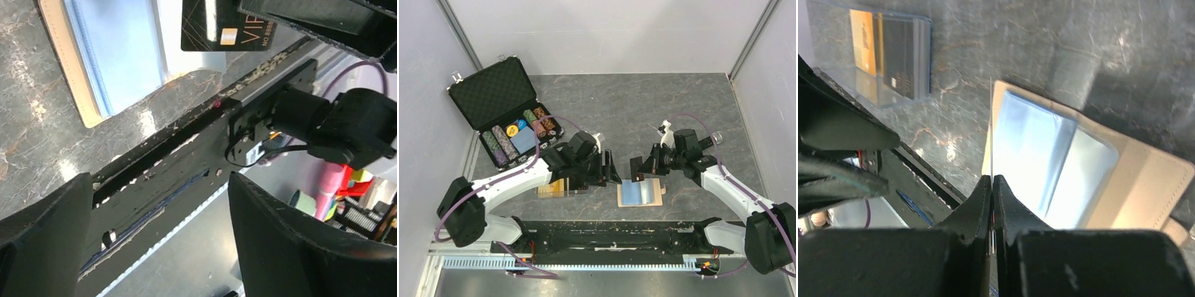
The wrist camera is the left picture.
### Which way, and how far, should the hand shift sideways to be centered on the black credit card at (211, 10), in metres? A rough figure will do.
right by 0.03 m

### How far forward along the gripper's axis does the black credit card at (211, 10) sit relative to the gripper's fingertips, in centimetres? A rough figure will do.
8 cm

